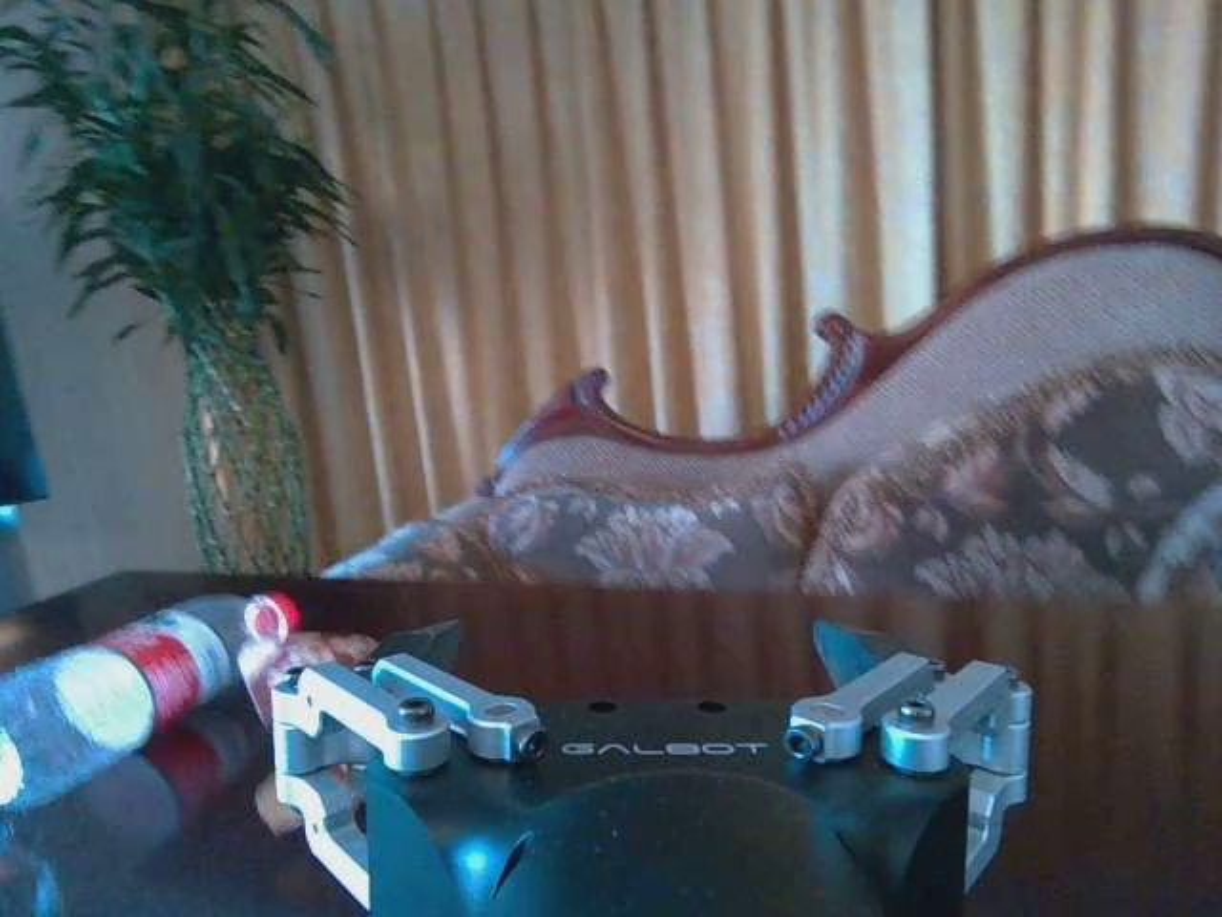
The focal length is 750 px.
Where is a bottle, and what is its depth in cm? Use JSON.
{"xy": [86, 705], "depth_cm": 37.6}
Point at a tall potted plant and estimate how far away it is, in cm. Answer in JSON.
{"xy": [180, 195], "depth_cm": 182.4}
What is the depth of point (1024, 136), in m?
1.874
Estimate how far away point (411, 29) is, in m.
2.333
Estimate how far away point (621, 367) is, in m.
2.316
